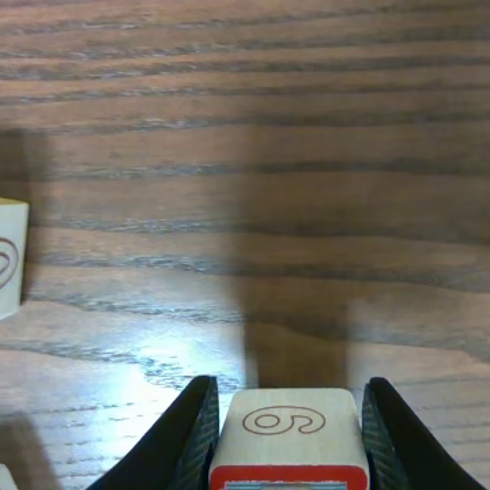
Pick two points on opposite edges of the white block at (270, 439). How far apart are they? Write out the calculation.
Actual size ≈ 2.6 cm
Edges: (221, 439), (360, 439)
Size in pixels = 360 − 221 = 139 px
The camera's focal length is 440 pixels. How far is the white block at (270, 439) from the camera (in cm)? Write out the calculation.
Distance from the camera = focal length × actual size / size in pixels = 440 × 2.6 / 139 = 8.2 cm
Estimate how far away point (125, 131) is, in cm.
11.6
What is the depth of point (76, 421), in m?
0.13
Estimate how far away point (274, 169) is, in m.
0.12
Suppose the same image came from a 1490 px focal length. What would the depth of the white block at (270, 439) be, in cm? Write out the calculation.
Distance from the camera = focal length × actual size / size in pixels = 1490 × 2.6 / 139 = 27.9 cm
